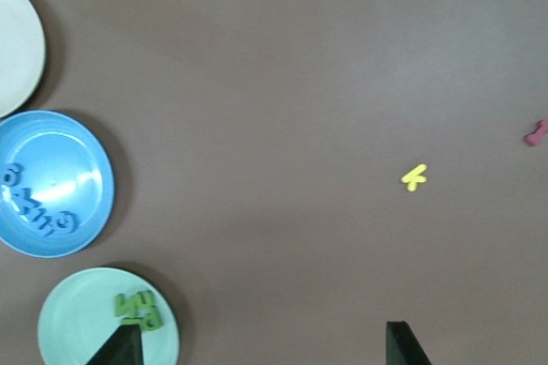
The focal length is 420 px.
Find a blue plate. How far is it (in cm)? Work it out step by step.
Location: (42, 173)
Edges: (43, 111), (43, 256)
Apparent size = 256 - 111 = 145 px
Physical size ~ 19.6 cm
Depth = focal length * physical size / apparent size = 420 * 19.6 / 145 = 56.8 cm
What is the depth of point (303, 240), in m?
0.56
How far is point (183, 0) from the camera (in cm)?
54.2
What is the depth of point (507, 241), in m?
0.53
